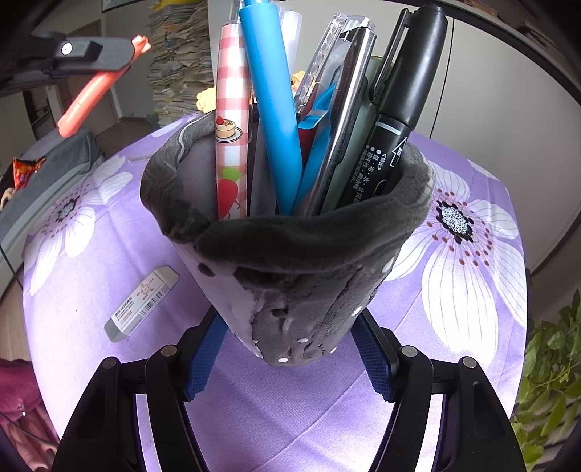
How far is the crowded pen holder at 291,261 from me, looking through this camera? 3.7cm
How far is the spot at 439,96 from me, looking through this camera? 36.2cm
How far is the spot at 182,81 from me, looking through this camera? 88.0cm
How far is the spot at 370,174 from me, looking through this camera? 5.2cm
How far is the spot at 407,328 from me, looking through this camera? 11.8cm
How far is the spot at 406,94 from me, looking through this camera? 4.0cm
